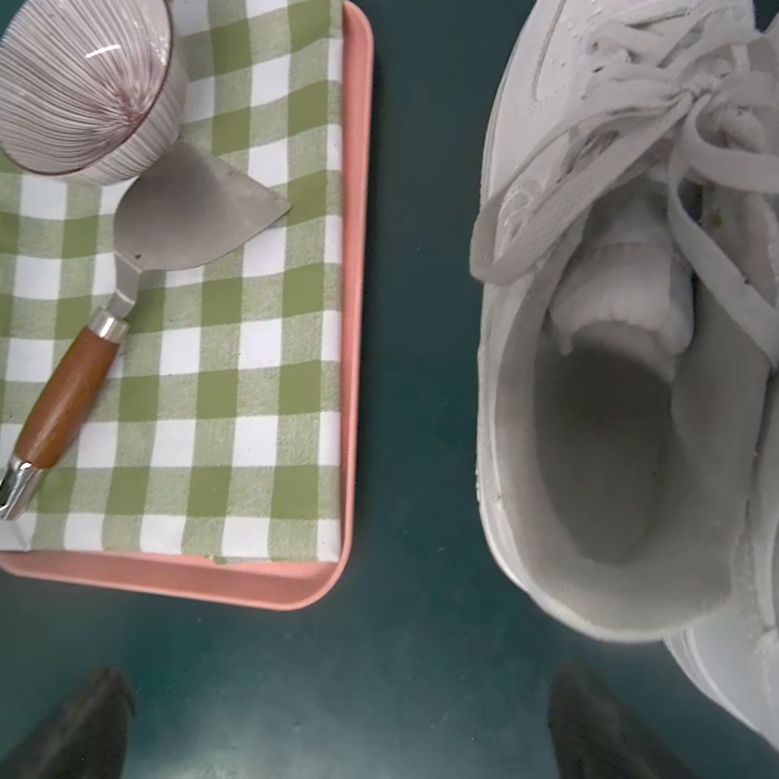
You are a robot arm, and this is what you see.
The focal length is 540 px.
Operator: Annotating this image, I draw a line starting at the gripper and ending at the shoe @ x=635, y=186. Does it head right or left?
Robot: right
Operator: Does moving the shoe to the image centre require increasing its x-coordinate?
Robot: no
